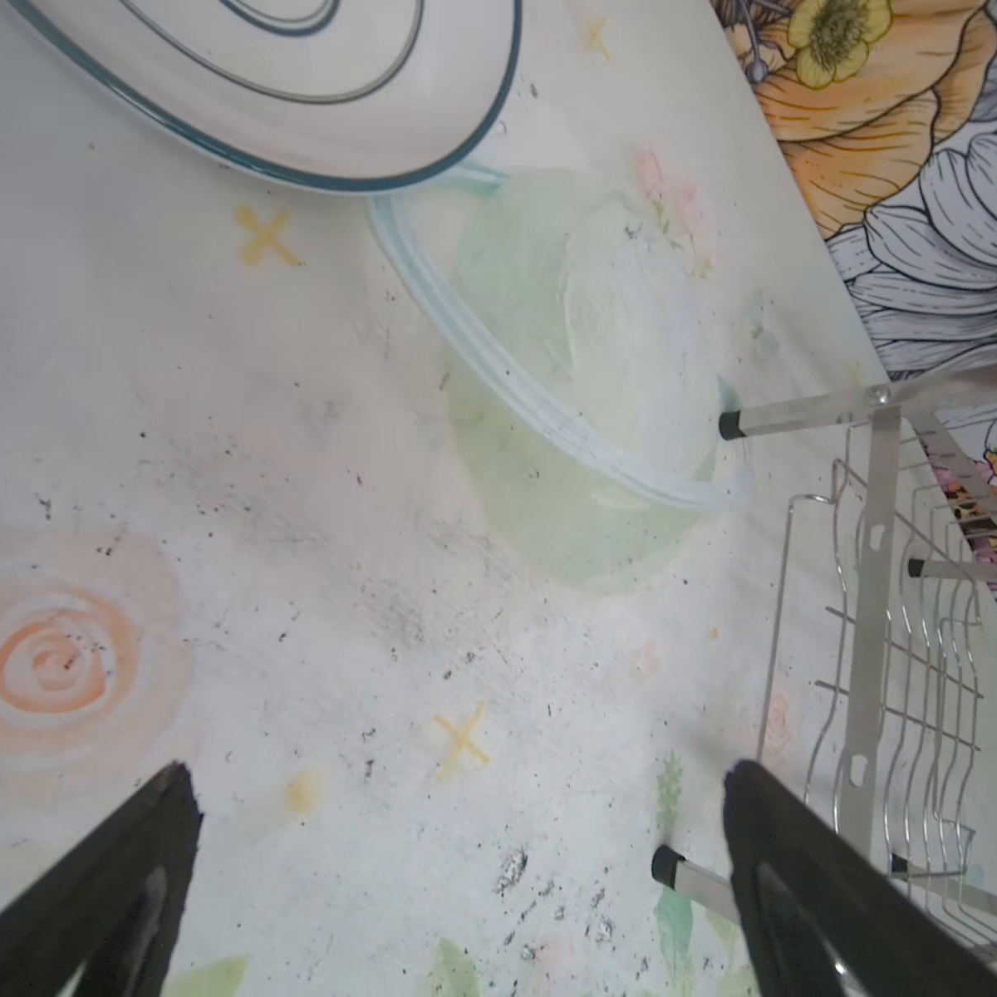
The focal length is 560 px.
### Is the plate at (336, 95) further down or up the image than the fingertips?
Up.

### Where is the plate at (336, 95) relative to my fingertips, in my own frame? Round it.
Left: 5 cm, then up: 11 cm, then forward: 18 cm.

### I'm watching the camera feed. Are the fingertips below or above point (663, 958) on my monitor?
Above.

